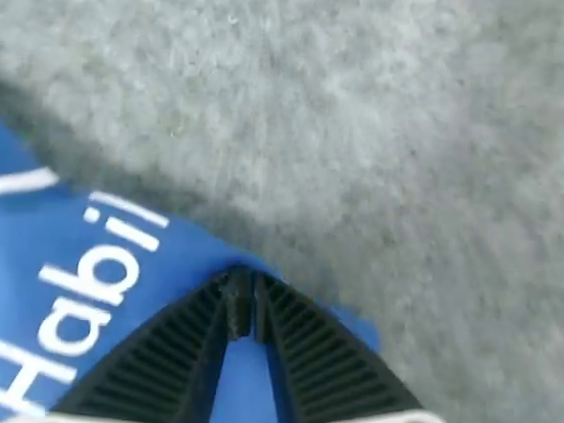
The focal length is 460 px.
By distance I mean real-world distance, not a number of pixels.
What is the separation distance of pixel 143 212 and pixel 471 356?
0.371 ft

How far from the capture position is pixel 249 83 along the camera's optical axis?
12.1 centimetres

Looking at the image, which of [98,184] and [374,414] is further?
[98,184]

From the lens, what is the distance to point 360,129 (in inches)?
5.02

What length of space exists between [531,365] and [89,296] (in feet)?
0.463

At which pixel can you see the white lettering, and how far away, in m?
(69,307), 0.118 m

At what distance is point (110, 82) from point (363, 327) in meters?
0.099

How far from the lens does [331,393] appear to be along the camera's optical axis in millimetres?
87

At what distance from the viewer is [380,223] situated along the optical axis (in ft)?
0.445

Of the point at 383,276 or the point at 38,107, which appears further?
the point at 383,276

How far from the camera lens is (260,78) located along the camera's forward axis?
121mm

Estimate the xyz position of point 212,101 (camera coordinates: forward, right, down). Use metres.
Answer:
(0.121, -0.018, -0.029)

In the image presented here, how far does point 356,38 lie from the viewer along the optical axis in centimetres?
12.1

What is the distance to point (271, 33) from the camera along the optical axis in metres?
0.118

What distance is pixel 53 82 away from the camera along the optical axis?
115 mm

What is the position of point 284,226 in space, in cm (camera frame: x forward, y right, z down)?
(13.2, 0.1, 0.4)

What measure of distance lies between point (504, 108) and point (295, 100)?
0.197ft

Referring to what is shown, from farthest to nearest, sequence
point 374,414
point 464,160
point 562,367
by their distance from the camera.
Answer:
1. point 562,367
2. point 464,160
3. point 374,414
